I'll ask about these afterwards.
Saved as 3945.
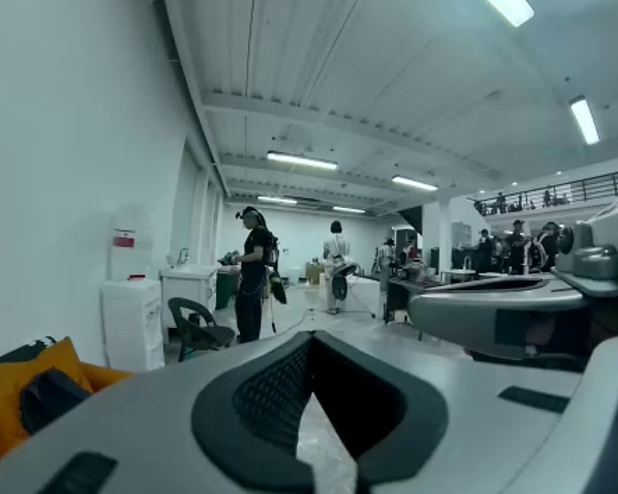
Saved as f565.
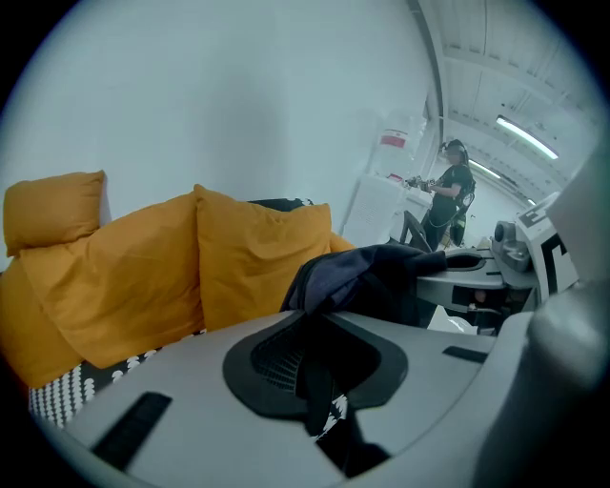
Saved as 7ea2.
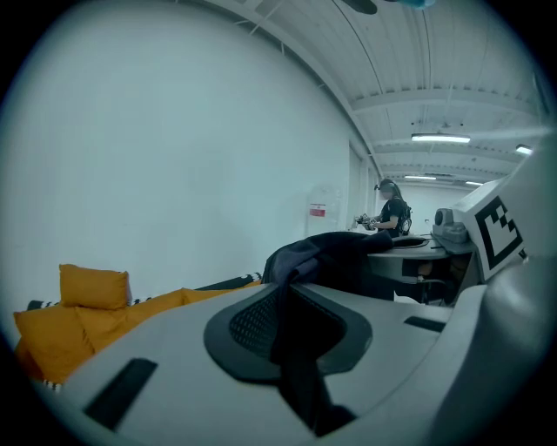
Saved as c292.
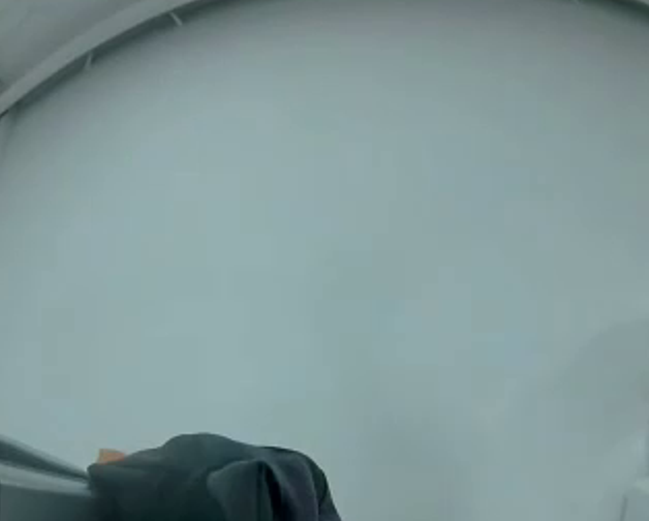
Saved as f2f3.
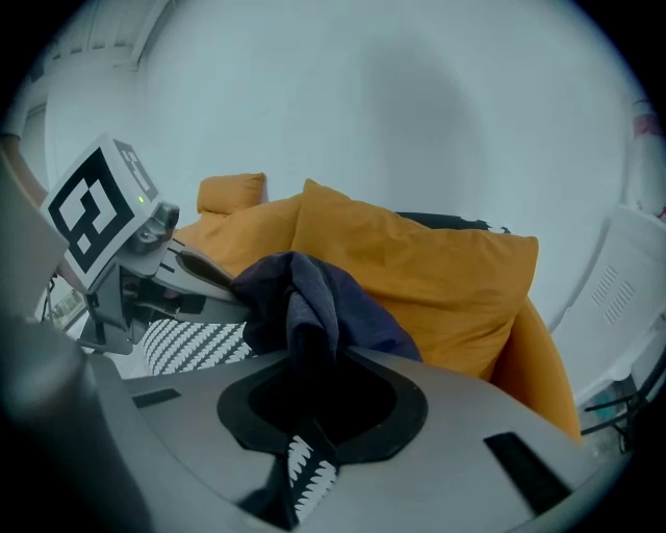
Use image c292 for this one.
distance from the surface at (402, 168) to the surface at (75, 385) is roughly 4 ft
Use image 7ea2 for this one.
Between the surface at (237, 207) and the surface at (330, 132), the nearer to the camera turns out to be the surface at (237, 207).
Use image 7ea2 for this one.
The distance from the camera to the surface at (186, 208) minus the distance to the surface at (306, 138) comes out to -2 ft.
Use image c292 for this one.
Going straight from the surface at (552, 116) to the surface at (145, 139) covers 5 ft.
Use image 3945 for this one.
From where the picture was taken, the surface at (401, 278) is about 11 ft away.
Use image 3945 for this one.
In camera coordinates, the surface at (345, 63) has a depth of 6 ft.
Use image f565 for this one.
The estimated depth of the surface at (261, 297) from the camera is 1 ft.
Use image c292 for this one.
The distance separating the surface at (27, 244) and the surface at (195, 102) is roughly 3 ft.
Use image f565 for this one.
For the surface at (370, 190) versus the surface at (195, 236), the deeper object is the surface at (370, 190).
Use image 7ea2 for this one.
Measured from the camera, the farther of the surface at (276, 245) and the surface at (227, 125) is the surface at (276, 245).
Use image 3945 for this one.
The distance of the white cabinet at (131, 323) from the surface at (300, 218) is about 15 ft.
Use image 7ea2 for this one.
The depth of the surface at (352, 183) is 9 ft.
